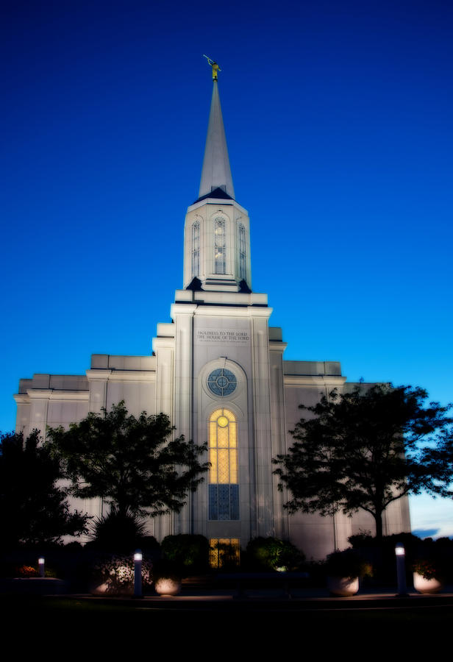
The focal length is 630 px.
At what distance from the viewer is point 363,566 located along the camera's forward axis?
1906cm

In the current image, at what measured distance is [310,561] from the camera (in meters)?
38.0

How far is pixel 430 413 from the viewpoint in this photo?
28828 millimetres

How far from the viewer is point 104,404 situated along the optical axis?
4175 centimetres

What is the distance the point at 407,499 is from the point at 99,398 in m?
22.2

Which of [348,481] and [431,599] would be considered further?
[348,481]

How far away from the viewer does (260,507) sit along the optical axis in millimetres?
36406

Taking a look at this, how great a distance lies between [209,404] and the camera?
38.5m

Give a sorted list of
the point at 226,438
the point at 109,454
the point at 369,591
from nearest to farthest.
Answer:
the point at 369,591 < the point at 109,454 < the point at 226,438

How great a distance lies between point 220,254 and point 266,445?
13370mm

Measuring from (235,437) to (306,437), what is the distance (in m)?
7.57

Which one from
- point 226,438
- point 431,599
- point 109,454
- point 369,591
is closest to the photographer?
point 431,599

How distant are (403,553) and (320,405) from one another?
44.5 ft

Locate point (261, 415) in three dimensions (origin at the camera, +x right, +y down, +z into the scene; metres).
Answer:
(2.12, 5.11, 38.50)

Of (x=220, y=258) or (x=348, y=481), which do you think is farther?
(x=220, y=258)

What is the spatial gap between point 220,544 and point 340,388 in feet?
48.8

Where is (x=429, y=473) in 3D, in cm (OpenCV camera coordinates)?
(897, 630, 2809)

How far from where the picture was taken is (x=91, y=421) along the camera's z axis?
3017 centimetres

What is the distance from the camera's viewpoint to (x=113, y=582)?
63.4 ft

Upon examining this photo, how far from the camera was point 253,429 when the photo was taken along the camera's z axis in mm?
38219

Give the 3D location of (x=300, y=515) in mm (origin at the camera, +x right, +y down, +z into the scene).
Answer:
(4672, 11646, 40094)

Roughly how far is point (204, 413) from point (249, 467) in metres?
4.14

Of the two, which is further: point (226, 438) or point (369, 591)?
point (226, 438)
